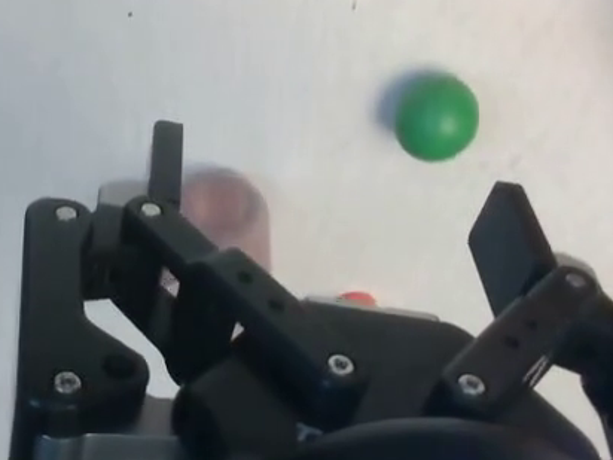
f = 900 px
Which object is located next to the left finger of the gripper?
A translucent pinkish cylindrical object is next to the left finger of the gripper.
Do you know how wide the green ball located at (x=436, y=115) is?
41 mm
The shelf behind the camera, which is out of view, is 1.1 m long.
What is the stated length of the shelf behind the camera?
The shelf behind the camera is stated to be 1.1 m long.
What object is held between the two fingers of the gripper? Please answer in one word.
Nothing
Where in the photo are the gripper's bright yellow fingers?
The gripper's fingers are black, not bright yellow.
